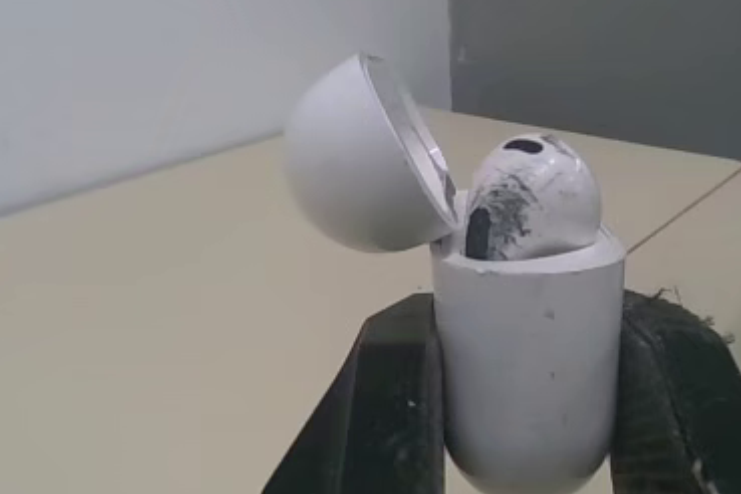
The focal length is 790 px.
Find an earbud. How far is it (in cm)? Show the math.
Location: (535, 193)
Edges: (468, 197), (599, 197)
Size in pixels = 599 - 468 = 131 px
Physical size ~ 1.3 cm
Distance = focal length * physical size / size in pixels = 790 * 1.3 / 131 = 7.8 cm
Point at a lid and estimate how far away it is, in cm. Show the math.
Location: (366, 171)
Edges: (318, 82), (408, 248)
Size in pixels = sqrt((408 - 318)**2 + (248 - 82)**2) = 189 px
Physical size ~ 1.8 cm
Distance = focal length * physical size / size in pixels = 790 * 1.8 / 189 = 7.5 cm
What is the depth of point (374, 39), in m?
0.789
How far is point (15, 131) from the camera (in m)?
0.551
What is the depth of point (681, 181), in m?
0.564
